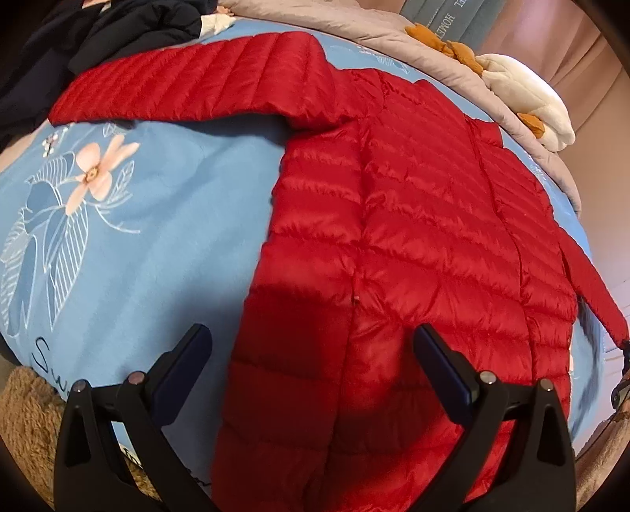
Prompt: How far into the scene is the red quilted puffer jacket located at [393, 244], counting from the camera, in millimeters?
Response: 135 millimeters.

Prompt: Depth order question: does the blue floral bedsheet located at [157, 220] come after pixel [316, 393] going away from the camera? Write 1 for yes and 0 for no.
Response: 1

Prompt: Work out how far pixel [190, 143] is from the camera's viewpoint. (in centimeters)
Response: 15.9 centimeters.

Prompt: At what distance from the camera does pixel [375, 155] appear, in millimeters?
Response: 172 millimeters.

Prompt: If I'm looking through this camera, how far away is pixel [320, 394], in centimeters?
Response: 9.8 centimeters.

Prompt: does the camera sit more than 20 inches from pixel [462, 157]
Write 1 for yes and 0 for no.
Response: 0

